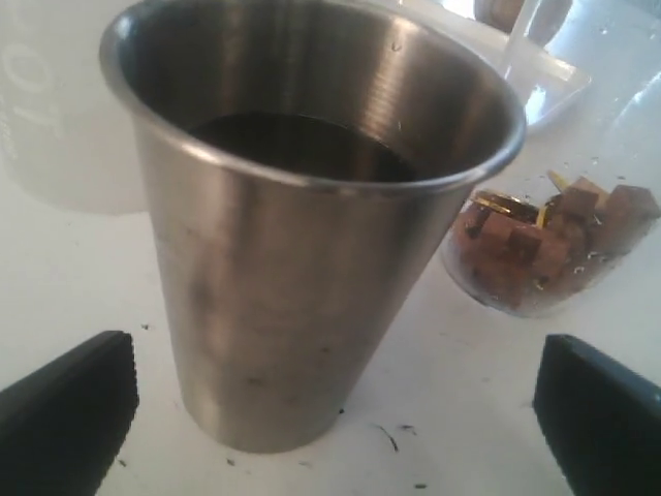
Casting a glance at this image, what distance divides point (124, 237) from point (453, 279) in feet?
0.523

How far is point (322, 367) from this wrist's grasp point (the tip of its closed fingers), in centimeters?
1.7

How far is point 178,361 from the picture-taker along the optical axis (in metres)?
0.165

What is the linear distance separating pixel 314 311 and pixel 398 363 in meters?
0.112

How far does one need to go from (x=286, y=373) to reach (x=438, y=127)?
0.255 feet

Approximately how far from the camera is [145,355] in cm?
19.5

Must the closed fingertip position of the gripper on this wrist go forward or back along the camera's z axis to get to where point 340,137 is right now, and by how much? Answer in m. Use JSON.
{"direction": "forward", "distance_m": 0.040}

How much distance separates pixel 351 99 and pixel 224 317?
0.076m

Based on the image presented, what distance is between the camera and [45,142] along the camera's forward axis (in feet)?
0.705

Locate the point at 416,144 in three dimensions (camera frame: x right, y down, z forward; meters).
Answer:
(0.025, -0.023, 0.146)

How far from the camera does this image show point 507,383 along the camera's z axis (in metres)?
0.217

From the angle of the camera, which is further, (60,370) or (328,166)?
(328,166)

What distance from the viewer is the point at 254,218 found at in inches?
3.66

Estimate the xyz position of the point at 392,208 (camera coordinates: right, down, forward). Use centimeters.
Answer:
(1.2, -0.3, 9.1)

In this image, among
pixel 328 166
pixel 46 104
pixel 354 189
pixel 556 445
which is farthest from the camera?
pixel 46 104

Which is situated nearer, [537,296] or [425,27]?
[425,27]

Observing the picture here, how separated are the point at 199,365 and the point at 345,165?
73 mm

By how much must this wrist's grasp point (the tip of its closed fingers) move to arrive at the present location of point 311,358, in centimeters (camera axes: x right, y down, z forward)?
(-0.6, 0.2, 1.1)

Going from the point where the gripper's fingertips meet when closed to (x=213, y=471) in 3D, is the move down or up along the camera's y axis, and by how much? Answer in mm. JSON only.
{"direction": "down", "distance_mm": 49}

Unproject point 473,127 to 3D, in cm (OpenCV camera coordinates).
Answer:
(3.6, -2.4, 12.6)

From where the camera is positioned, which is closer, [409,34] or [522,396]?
[409,34]

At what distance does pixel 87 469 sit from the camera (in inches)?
3.88

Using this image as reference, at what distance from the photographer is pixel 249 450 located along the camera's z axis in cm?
17.3

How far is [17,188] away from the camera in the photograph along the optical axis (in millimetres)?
249

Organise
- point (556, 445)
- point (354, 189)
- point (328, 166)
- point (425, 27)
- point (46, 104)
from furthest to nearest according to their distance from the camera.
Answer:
1. point (46, 104)
2. point (328, 166)
3. point (425, 27)
4. point (556, 445)
5. point (354, 189)

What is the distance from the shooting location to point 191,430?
17.7 centimetres
